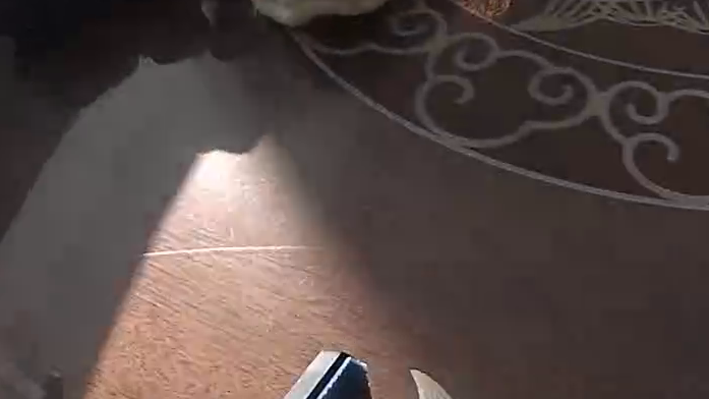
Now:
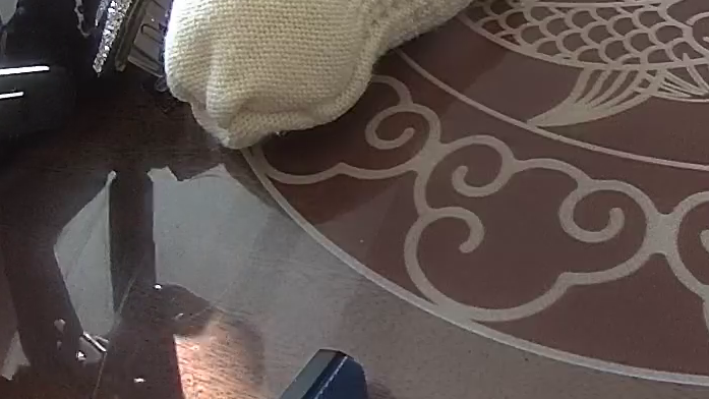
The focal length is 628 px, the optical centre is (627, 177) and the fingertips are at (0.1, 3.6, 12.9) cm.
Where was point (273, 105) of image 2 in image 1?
out of view
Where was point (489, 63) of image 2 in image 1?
out of view
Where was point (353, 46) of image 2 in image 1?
out of view
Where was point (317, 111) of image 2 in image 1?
[359, 3]
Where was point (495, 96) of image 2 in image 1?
[488, 7]
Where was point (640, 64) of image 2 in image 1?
out of view
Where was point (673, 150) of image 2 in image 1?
[612, 53]
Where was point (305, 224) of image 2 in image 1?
[340, 80]
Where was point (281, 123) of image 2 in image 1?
[332, 8]
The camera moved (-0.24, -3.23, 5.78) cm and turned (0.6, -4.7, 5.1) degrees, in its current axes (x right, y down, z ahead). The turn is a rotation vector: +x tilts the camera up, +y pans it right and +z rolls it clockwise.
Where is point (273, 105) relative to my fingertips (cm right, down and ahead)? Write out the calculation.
Match in image 1: out of view, so can't triangulate
Depth by eye ≈ 12.9 cm
Right of the camera ≈ -8.3 cm
Down from the camera ≈ -1.7 cm
From the fingertips = (right, down, depth) − fingertips = (-8.3, -1.7, 12.9) − (0.1, 3.6, 12.9) = (-8.4, -5.3, 0.0) cm
Is that point where the fingertips would close? no
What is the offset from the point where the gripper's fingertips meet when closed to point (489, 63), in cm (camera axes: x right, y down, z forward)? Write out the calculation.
Match in image 1: out of view, so can't triangulate
Depth by eye ≈ 16.4 cm
Right of the camera = (x − centre x) × depth ÷ focal length = (489 − 627) × 16.4 ÷ 628 = -3.6 cm
Down from the camera = (y − centre y) × depth ÷ focal length = (63 − 177) × 16.4 ÷ 628 = -3.0 cm
From the fingertips = (right, down, depth) − fingertips = (-3.6, -3.0, 16.4) − (0.1, 3.6, 12.9) = (-3.7, -6.6, 3.5) cm
Is that point where the fingertips would close? no
